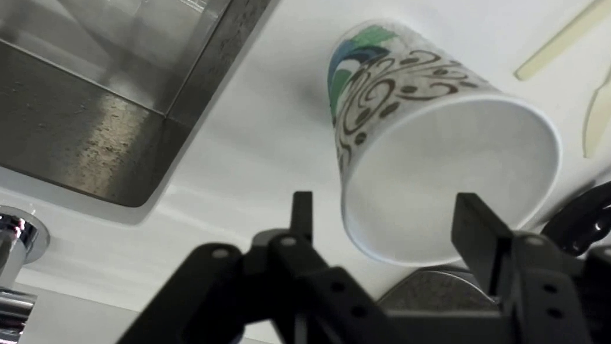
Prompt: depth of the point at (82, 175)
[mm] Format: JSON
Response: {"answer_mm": 326}

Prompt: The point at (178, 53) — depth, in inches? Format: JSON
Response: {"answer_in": 16.2}

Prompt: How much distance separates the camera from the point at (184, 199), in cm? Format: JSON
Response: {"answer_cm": 30.2}

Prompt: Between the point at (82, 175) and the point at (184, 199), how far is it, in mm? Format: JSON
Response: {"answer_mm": 89}

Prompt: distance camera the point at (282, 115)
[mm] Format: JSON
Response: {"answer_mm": 268}

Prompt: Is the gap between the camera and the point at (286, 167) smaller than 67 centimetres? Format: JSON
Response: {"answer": true}

